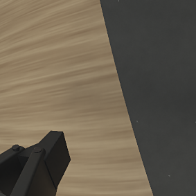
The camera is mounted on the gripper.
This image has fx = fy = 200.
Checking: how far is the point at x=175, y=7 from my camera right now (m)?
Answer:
It's 0.169 meters away.
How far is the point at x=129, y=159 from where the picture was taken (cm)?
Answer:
Approximately 18.4 centimeters.
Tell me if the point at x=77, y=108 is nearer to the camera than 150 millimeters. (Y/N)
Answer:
N
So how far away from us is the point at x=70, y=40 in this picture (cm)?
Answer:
Approximately 21.2 centimeters.
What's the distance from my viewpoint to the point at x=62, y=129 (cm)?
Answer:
21.2 centimeters.
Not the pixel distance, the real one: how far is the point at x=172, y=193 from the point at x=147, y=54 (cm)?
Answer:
I get 13.7 centimeters.
